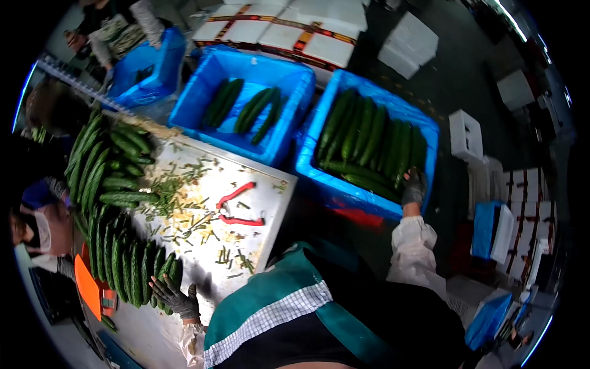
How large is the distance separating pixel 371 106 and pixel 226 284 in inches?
28.39

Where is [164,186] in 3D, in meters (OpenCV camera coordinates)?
(-0.392, 0.003, 0.470)

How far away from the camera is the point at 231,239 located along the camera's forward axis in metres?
0.46

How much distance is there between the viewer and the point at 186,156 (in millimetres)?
477

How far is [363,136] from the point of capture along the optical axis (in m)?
0.56

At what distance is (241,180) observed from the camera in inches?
18.35

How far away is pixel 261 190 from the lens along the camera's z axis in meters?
0.47

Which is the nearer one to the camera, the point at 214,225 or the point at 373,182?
the point at 214,225

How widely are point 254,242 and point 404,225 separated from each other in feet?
1.24

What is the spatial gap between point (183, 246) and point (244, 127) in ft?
1.63

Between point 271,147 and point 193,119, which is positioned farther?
point 193,119

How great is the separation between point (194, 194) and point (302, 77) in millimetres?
500

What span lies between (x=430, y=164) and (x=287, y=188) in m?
0.49

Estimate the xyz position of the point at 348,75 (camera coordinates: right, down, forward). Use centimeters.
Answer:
(17.7, -36.5, 53.2)

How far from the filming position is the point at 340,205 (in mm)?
591

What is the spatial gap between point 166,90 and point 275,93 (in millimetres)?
541

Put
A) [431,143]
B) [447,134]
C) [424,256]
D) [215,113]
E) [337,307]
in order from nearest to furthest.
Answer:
[337,307] → [424,256] → [431,143] → [215,113] → [447,134]

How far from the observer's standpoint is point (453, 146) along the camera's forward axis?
1268mm

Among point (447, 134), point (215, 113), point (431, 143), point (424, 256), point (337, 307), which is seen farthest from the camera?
point (447, 134)

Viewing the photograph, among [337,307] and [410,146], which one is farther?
[410,146]

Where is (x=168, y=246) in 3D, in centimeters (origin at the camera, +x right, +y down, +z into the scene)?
(-38.8, 18.4, 46.2)

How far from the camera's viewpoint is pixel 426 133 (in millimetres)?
558

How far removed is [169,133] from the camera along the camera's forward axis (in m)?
0.45
